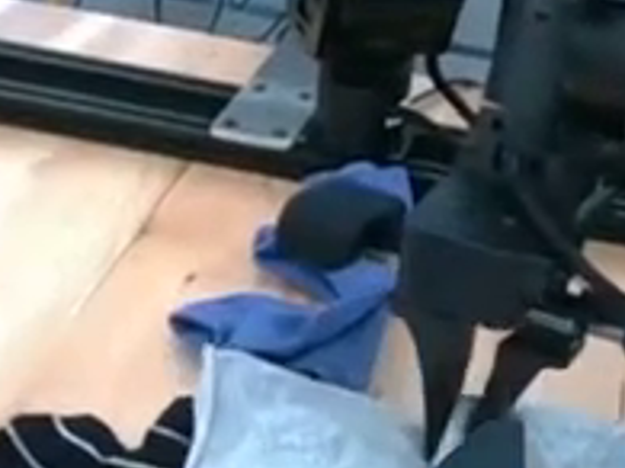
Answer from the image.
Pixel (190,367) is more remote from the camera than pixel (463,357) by 84 mm.
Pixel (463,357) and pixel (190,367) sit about 145 mm from each other.
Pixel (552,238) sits 376 mm from the camera.
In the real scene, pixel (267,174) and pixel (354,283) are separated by 136 mm, point to point.
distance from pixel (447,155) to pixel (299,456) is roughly 275 mm
